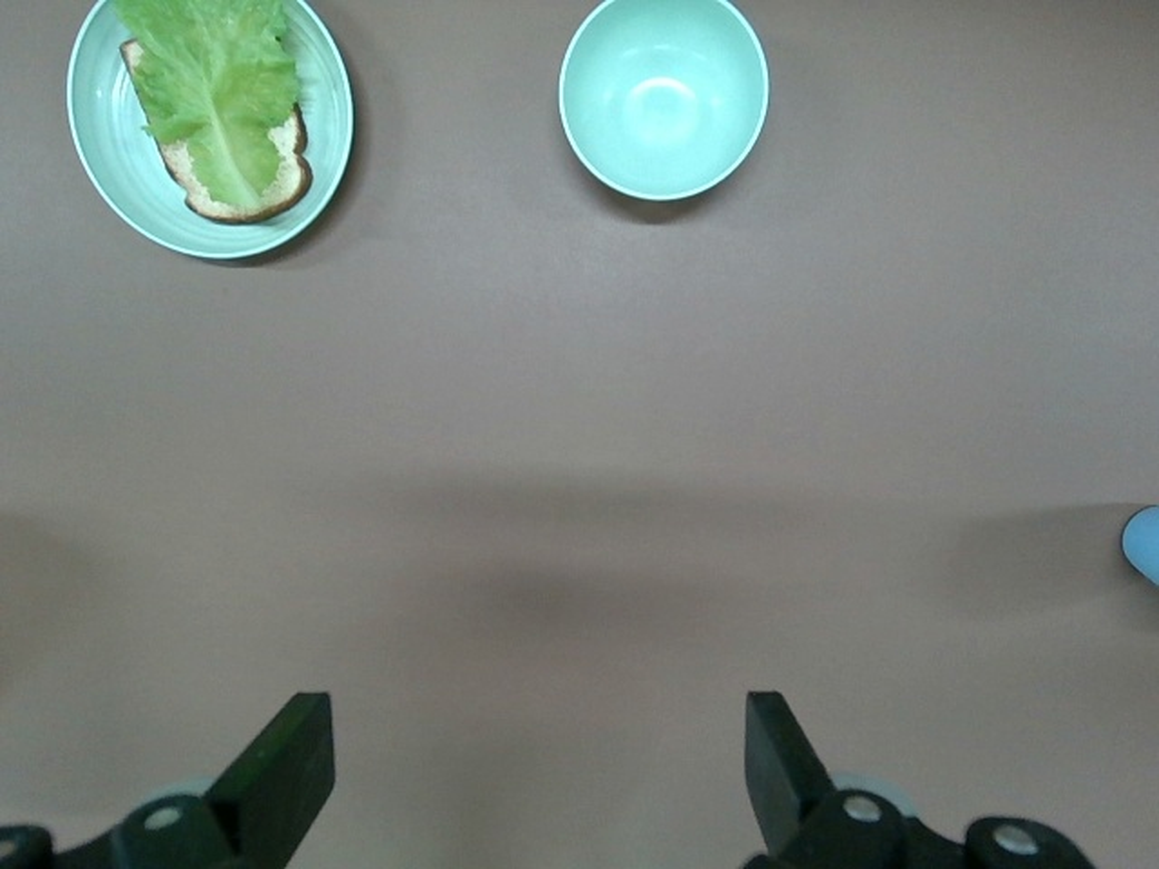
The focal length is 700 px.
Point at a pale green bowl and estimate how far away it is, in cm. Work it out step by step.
Location: (665, 76)
Endpoints: (560, 100), (768, 100)
Apparent size = 768 - 560 = 208 px
Real size ~ 13.5 cm
Depth = focal length * real size / apparent size = 700 * 13.5 / 208 = 45.4 cm
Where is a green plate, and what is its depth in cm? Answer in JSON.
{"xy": [105, 118], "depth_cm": 50.0}
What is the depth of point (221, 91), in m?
0.474
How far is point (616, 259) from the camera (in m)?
0.521
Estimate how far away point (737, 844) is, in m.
0.596
